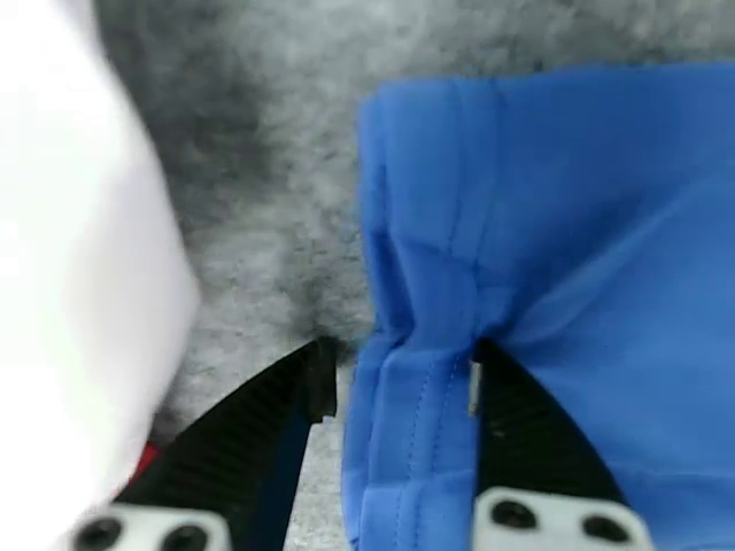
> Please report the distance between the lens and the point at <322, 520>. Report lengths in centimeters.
That's 16.6 cm.
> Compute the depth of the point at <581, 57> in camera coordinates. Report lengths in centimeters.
That's 7.1 cm.
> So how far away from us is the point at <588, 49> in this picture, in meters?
It's about 0.070 m away.
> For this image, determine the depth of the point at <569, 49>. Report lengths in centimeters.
Around 7.0 cm.
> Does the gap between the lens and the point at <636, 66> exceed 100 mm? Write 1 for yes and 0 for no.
0
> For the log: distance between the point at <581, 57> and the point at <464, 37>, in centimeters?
Just about 1.7 cm.
